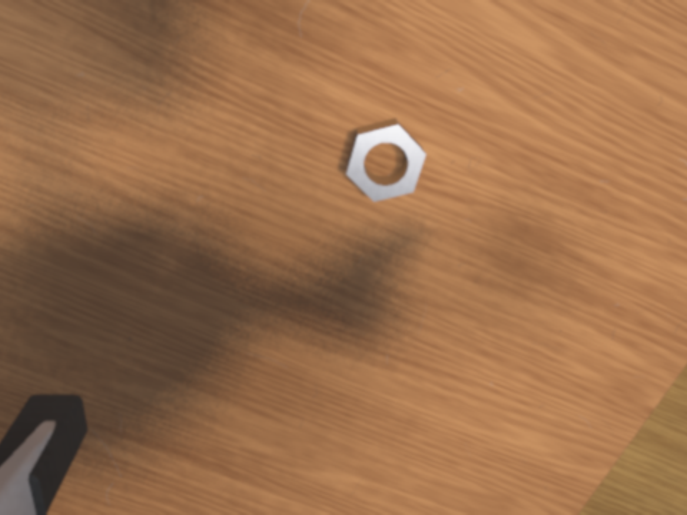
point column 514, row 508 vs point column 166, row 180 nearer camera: point column 166, row 180
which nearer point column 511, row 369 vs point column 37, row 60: point column 37, row 60
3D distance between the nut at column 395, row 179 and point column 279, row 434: 130 millimeters
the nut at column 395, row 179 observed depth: 261 millimeters
